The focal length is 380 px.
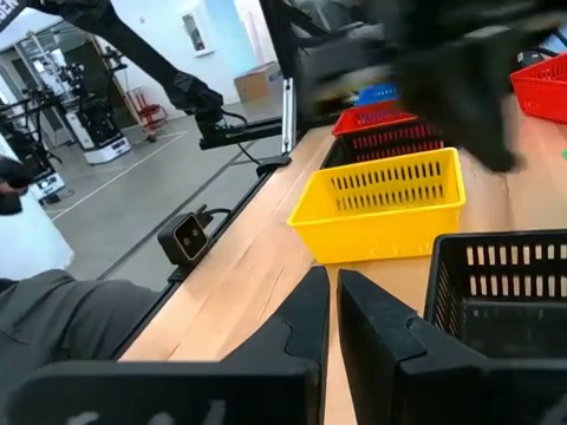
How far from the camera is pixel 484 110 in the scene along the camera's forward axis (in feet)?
0.708

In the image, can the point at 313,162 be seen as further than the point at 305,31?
No

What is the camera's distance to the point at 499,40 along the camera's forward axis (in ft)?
0.696

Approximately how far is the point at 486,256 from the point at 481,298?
3.5 cm

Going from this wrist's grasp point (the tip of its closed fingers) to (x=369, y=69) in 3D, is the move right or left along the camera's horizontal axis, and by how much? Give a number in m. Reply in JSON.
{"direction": "right", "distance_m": 0.035}

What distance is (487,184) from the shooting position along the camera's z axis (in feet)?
1.330

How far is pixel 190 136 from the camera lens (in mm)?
4494

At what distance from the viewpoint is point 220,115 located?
2.891 feet

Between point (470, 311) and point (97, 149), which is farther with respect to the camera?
point (97, 149)

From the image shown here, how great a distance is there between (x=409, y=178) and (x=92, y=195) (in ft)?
12.618

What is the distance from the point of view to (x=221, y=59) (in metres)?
4.939

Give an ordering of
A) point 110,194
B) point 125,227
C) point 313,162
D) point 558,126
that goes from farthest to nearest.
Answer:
1. point 110,194
2. point 125,227
3. point 313,162
4. point 558,126

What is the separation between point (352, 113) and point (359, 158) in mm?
117

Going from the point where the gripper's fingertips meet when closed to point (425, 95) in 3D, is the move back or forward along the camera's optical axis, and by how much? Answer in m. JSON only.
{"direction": "forward", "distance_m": 0.114}

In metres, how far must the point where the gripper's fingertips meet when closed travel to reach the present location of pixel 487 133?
0.162

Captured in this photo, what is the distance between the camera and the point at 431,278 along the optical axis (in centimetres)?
23.2

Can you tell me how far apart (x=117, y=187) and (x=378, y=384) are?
13.004 ft

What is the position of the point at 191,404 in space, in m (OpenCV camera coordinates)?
(-0.009, 0.018, 0.036)

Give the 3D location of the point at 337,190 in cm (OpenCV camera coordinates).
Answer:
(6.1, -2.4, 42.7)

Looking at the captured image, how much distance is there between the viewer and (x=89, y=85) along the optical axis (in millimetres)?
4132

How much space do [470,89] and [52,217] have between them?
394.3cm

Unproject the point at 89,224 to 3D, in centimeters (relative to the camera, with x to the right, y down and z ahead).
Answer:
(-150.8, 9.7, 303.4)

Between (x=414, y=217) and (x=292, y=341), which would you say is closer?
(x=292, y=341)

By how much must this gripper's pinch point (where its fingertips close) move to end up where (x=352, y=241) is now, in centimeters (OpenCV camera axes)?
(4.8, 0.7, 23.7)

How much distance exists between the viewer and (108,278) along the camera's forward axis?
2196mm

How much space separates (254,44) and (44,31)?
2.316 meters

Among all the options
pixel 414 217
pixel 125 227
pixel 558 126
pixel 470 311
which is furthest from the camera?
pixel 125 227
